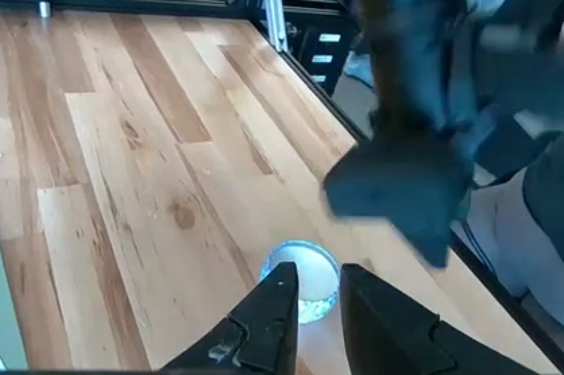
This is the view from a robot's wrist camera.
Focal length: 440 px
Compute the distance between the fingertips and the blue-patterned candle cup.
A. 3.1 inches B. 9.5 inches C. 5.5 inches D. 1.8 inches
B. 9.5 inches

